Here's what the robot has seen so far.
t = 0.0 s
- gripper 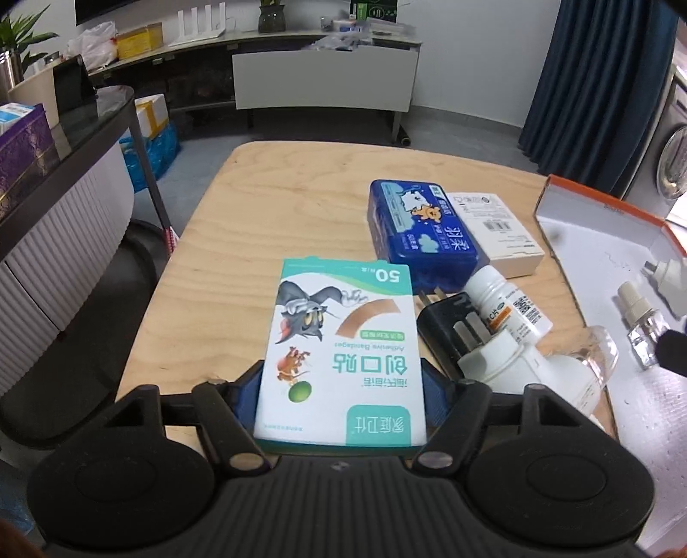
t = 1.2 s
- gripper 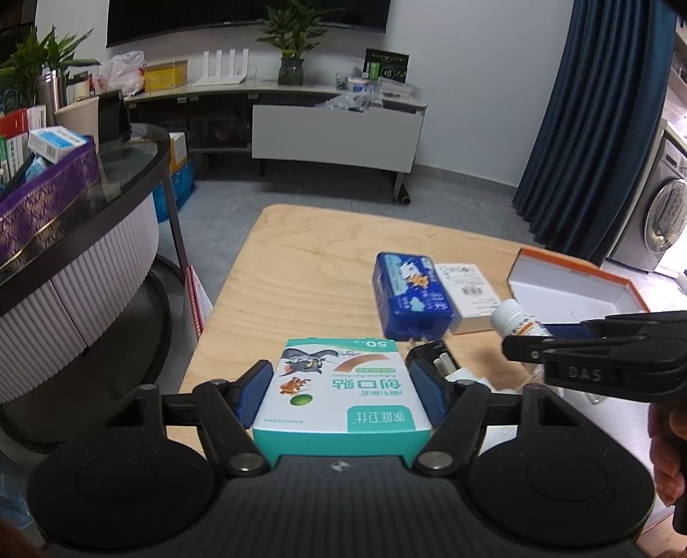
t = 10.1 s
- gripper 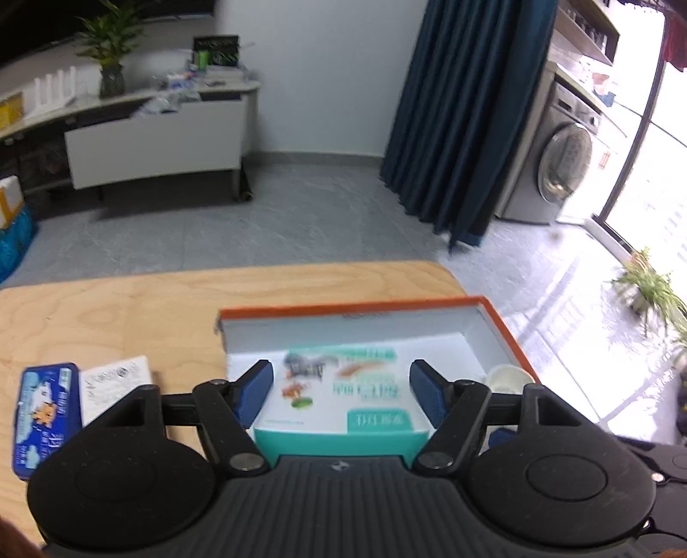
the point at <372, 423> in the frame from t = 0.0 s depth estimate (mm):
117
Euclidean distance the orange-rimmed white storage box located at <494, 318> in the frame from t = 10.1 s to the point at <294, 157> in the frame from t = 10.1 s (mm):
1472
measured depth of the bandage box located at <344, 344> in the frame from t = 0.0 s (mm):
139
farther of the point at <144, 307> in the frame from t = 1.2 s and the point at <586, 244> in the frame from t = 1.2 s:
point at <586, 244> in the frame from t = 1.2 s
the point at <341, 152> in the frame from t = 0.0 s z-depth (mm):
326
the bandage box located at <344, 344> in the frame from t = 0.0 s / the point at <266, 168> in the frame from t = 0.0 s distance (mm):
230
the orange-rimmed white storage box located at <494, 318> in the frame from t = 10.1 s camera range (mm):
267
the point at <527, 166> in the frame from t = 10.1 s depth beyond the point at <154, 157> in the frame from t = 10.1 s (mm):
488
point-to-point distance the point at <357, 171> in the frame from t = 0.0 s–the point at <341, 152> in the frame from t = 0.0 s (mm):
44
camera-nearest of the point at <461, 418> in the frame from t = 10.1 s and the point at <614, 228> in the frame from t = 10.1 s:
point at <461, 418> in the frame from t = 10.1 s
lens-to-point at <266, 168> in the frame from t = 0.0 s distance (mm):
297
